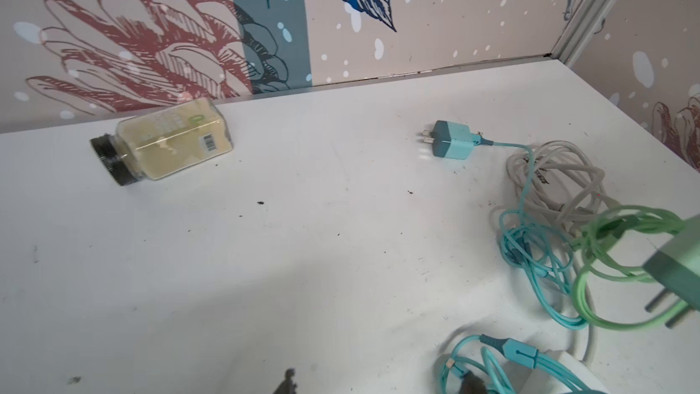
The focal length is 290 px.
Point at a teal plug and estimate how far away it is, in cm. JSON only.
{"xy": [451, 138], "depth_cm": 35.0}
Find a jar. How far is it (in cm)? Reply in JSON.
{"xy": [161, 142], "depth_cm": 25.9}
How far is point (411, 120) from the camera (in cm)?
40.0
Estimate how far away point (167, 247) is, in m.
0.25
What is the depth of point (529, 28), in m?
0.56
